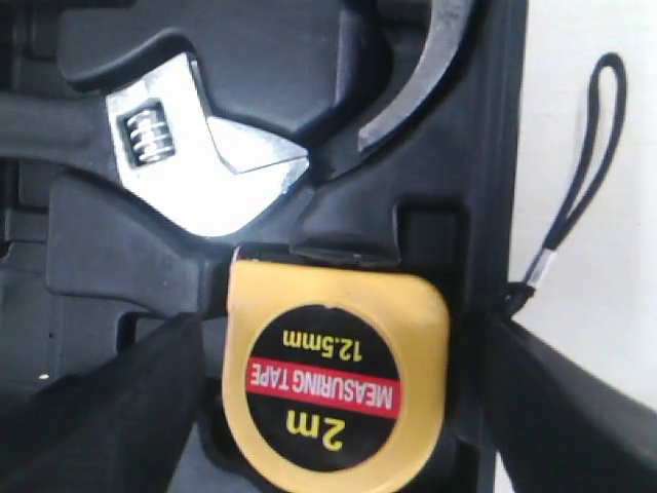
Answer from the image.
Tell me how far into the scene the surface at (105, 323) sits, measured from the camera. Give it in centimetres. Round it. Answer: 16
Determine whether the surface at (162, 195) is positioned at a distance of less than 19 centimetres from the camera. Answer: yes
Depth reading at the surface at (458, 139), in centimetres? Round it. Answer: 13
From where this photo was taken, how far away is the surface at (394, 462), in centimetres? Round it. Answer: 13
What's the distance from my viewpoint to the surface at (175, 300), in centimetres? Round it. Answer: 14
